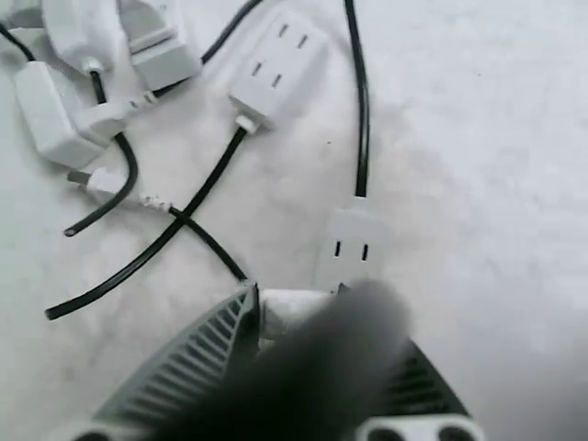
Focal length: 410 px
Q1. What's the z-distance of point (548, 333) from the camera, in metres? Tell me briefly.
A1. Looks like 0.182m.

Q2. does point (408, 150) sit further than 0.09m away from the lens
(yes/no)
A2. yes

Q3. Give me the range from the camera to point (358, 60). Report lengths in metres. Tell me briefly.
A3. Maybe 0.212m.

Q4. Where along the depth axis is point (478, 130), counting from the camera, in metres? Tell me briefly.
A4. 0.199m or so.

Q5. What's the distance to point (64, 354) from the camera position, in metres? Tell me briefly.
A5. It's 0.216m away.

